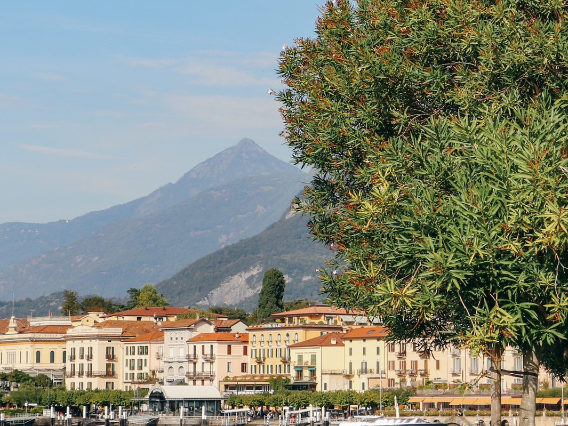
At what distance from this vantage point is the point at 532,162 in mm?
12161

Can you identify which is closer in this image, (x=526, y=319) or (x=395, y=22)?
(x=526, y=319)

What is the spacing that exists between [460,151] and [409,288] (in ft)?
6.13

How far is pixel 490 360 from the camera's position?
14569mm

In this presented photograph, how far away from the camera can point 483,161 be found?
41.2 feet

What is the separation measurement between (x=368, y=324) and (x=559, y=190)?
149 inches

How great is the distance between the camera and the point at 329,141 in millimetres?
17142

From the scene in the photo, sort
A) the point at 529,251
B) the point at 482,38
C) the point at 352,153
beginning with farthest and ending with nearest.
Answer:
the point at 352,153, the point at 482,38, the point at 529,251

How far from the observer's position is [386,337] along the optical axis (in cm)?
1769

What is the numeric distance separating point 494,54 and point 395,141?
5.73 feet

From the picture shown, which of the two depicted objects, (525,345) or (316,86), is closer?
(525,345)

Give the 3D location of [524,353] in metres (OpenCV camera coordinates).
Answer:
(2.90, 1.70, 14.35)

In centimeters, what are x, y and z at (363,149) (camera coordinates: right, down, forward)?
(111, -89, 1668)

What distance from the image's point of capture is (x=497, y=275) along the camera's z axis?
12431 mm

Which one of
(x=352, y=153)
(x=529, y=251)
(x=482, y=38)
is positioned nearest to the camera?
(x=529, y=251)

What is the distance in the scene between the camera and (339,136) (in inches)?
669

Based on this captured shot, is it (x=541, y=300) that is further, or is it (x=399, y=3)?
(x=399, y=3)

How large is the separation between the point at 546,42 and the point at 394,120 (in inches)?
110

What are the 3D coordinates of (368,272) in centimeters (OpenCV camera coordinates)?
(102, 72, 1437)

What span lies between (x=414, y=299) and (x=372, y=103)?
4.26 meters

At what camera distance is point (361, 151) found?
55.7 feet

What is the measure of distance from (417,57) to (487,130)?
303 cm

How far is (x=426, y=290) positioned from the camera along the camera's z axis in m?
12.6
